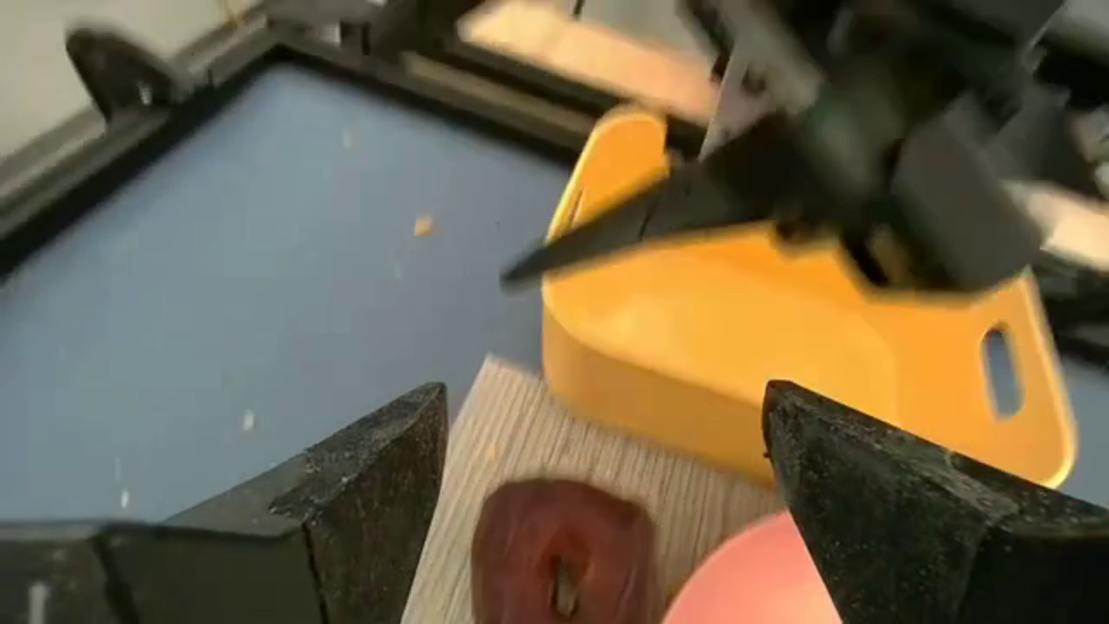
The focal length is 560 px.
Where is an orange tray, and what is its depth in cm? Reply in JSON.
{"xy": [706, 318], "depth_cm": 30.0}
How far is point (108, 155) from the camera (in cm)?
27.8
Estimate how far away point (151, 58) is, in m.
0.30
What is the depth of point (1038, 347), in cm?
22.4
